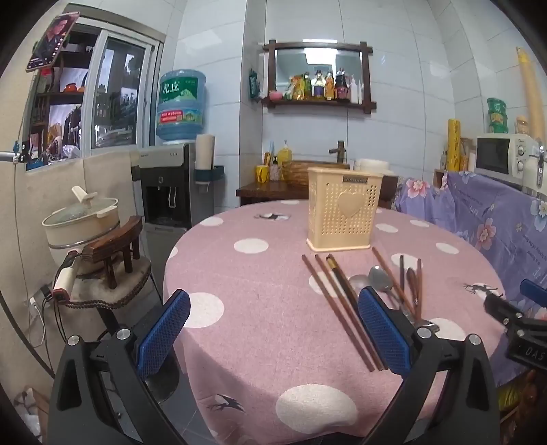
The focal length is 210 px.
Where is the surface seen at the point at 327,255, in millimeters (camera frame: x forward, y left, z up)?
(390, -102, -48)

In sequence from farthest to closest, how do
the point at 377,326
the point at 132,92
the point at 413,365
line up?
the point at 132,92 → the point at 377,326 → the point at 413,365

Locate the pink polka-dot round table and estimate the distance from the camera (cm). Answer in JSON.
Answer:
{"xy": [260, 308], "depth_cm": 24.9}

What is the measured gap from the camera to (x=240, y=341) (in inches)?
7.76

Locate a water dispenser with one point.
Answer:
(168, 185)

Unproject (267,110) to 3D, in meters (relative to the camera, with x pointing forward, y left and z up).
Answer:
(1.312, 0.044, 0.846)

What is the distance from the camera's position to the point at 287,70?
3.883 feet

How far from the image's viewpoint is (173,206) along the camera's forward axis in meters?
0.964

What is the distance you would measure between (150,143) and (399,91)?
1666mm

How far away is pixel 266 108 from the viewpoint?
4.295 ft

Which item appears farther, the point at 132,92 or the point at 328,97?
the point at 328,97

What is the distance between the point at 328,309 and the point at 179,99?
106.0cm

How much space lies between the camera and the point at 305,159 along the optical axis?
1372 millimetres

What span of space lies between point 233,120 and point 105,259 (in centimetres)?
93.0

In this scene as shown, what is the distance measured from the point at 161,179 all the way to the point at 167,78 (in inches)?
20.97

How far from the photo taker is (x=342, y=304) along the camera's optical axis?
0.832 feet

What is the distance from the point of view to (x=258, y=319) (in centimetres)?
23.0

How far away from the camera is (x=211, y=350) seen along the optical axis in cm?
18.2

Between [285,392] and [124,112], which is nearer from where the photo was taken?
[285,392]

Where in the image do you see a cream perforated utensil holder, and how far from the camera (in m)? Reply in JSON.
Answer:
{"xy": [344, 209], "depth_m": 0.373}

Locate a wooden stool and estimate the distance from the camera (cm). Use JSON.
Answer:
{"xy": [113, 253], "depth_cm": 38.2}

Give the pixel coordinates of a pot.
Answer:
[80,223]
